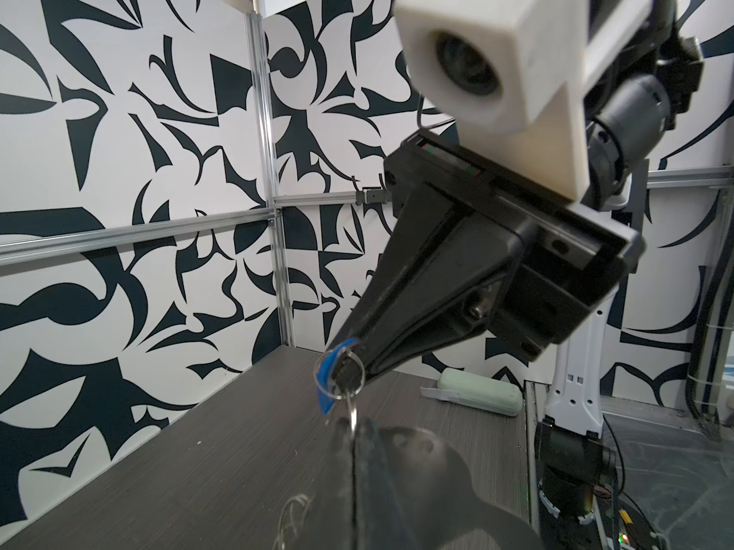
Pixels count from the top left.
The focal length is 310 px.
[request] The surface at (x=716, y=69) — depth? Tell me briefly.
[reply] It's roughly 0.529 m from the lens.
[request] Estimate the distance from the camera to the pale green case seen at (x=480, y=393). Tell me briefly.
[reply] About 0.694 m.
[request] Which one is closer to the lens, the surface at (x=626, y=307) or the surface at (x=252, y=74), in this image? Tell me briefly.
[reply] Pretty sure it's the surface at (x=626, y=307).
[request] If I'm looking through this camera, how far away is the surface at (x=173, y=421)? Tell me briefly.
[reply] 0.722 m or so.
